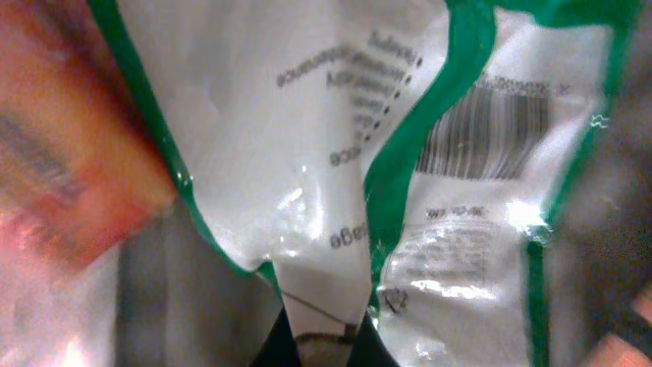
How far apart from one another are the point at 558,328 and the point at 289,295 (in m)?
0.116

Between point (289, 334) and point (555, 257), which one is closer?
point (289, 334)

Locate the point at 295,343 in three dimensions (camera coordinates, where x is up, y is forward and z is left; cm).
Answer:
(-3.2, 6.5, 0.6)

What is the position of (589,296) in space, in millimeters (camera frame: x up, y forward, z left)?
(-45, 133, -106)

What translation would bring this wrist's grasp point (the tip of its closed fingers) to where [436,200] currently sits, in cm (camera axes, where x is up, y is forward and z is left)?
(2.7, 3.9, -4.5)

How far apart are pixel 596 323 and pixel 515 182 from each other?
0.063 m

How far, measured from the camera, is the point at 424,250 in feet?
0.433

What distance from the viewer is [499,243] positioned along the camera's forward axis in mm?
135

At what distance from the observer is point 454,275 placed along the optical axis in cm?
13.5

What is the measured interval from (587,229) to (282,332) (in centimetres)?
13.7

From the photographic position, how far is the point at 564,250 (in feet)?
0.451

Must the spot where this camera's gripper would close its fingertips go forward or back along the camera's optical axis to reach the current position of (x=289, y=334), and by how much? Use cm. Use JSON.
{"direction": "back", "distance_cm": 2.8}

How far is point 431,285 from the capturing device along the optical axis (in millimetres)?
133

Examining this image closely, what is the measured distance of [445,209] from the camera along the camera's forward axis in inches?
5.27

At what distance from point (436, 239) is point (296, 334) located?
3.21 inches

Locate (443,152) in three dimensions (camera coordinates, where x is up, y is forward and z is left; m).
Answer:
(0.013, 0.135, -0.048)

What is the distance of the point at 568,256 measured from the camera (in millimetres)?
137

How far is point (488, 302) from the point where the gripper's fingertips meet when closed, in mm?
80

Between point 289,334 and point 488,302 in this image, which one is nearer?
point 289,334

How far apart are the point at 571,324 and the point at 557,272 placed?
2.0cm

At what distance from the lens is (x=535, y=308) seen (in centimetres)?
13.6

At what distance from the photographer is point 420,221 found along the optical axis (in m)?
0.133

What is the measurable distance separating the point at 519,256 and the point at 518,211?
0.019 meters
